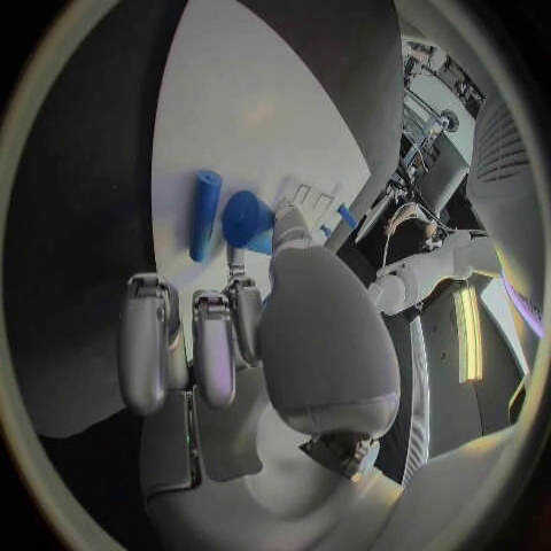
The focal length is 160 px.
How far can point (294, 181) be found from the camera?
13.4cm

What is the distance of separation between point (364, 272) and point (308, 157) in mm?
2525

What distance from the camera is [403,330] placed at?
2003 mm

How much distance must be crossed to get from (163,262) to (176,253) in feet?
0.034

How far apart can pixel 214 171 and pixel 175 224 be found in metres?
0.035

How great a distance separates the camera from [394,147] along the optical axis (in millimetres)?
280

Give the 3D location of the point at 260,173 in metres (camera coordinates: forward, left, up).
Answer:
(0.102, 0.008, 0.058)

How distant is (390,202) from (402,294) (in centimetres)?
163.1

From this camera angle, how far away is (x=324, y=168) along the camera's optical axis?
14.9 centimetres

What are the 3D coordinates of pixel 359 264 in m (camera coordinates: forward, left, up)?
(2.254, -1.423, 0.140)

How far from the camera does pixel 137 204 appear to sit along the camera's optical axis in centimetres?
6.1

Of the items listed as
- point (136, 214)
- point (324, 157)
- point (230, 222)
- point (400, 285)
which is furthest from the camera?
point (400, 285)

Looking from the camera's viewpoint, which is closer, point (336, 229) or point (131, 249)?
point (131, 249)

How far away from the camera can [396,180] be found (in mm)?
666

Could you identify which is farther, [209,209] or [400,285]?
[400,285]

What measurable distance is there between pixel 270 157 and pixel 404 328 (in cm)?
309.9

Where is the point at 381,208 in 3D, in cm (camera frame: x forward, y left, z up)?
(143.7, -125.4, 61.0)

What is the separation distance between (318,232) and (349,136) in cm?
15.1

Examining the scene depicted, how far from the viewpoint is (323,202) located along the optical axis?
0.165 m

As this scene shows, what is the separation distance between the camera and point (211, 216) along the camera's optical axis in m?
0.079

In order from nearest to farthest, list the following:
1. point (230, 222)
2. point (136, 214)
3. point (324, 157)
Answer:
point (136, 214)
point (230, 222)
point (324, 157)

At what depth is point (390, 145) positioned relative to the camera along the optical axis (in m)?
0.252

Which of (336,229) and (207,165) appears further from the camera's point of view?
(336,229)
